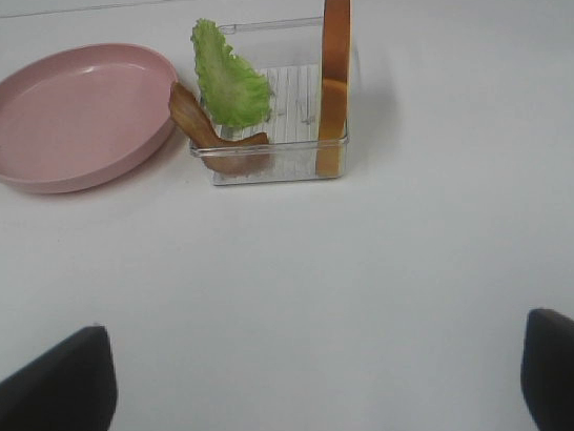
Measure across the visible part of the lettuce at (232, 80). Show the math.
Real span ≈ 10.0 cm
Edge pixels: (220, 32), (244, 126)
Span in pixels = √((244 - 220)² + (126 - 32)²) = 97 px
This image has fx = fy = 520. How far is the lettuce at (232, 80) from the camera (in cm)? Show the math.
Distance = focal length · real span / span in pixels = 520 · 10.0 / 97 = 53.6 cm
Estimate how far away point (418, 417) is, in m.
0.322
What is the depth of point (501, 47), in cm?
54.7
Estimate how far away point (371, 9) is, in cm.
61.6
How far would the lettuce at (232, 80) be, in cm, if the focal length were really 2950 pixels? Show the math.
Distance = focal length · real span / span in pixels = 2950 · 10.0 / 97 = 304.1 cm
